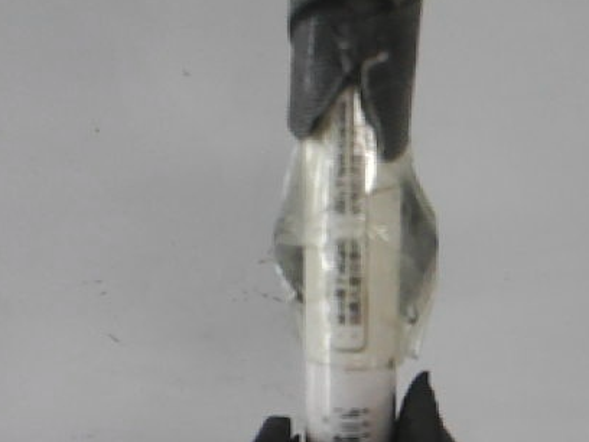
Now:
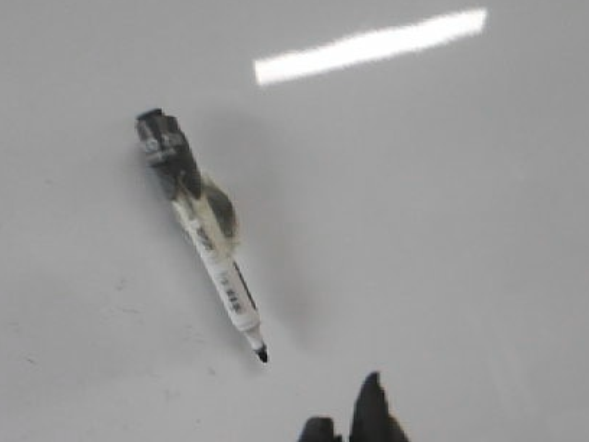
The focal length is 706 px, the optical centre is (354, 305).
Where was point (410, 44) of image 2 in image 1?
out of view
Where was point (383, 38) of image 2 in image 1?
out of view
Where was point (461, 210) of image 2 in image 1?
out of view
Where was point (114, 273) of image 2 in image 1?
[255, 241]
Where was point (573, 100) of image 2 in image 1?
out of view
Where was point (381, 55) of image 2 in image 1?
out of view
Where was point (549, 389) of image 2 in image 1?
out of view
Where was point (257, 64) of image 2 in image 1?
out of view
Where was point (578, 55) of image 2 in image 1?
out of view
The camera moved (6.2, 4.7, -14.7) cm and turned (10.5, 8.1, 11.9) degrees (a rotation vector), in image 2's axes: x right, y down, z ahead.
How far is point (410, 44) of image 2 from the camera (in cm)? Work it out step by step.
Same point in image 1: out of view, so can't triangulate
Depth by eye ≈ 36.5 cm
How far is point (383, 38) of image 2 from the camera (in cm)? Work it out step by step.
Same point in image 1: out of view, so can't triangulate
Depth by eye ≈ 36.2 cm
